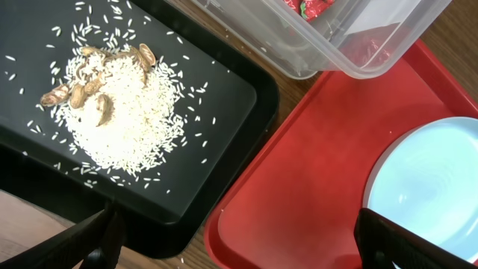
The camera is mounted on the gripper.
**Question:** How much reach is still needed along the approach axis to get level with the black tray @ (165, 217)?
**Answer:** About 112 mm

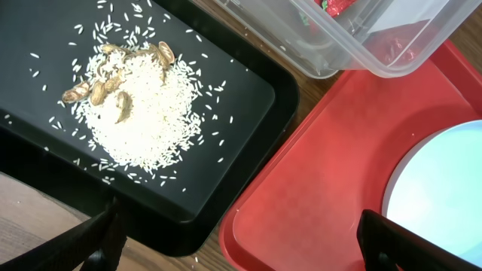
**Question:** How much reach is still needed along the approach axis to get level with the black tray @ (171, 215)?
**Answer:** About 114 mm

